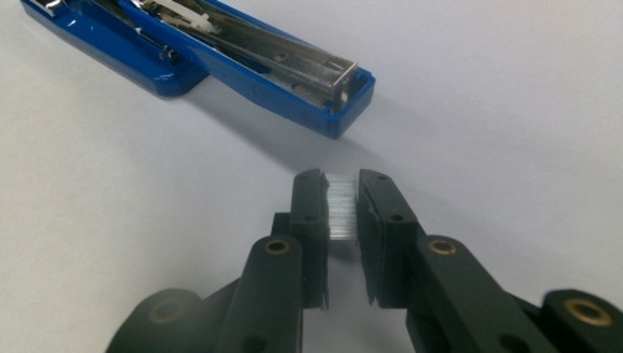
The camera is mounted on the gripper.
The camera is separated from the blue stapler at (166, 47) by 14.0 centimetres.
